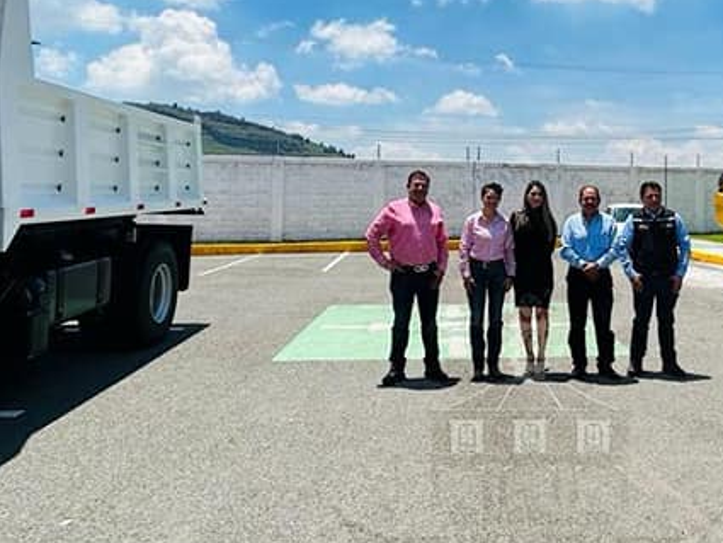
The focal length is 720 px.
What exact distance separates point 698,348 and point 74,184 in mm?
5668

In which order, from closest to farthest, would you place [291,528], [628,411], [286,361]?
[291,528] < [628,411] < [286,361]

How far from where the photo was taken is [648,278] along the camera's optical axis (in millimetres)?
5811

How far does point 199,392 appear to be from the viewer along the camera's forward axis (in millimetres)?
6010

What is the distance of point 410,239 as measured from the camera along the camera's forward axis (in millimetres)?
5847

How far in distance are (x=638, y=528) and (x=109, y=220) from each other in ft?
18.0

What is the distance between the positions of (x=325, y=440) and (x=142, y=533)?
1324 millimetres

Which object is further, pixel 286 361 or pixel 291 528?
pixel 286 361

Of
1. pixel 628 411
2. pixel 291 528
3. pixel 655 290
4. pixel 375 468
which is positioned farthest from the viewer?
pixel 655 290

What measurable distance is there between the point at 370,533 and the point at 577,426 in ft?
6.10

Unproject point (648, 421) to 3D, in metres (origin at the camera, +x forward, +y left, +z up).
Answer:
(4.69, -1.92, -0.99)

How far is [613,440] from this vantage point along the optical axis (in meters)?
4.39

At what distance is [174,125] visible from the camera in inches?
325

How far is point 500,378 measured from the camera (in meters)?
5.98

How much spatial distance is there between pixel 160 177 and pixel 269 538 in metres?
5.32

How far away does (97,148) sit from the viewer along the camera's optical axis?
21.3 feet

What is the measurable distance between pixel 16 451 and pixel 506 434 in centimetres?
287

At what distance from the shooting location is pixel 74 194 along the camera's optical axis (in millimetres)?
5953

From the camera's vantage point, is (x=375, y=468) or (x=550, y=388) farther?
(x=550, y=388)

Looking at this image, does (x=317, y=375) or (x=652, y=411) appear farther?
(x=317, y=375)

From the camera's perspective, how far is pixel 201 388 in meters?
6.11

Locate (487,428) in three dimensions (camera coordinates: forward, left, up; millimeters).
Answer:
(4766, -844, -991)

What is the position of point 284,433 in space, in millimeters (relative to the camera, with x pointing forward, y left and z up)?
(4903, 422, -979)
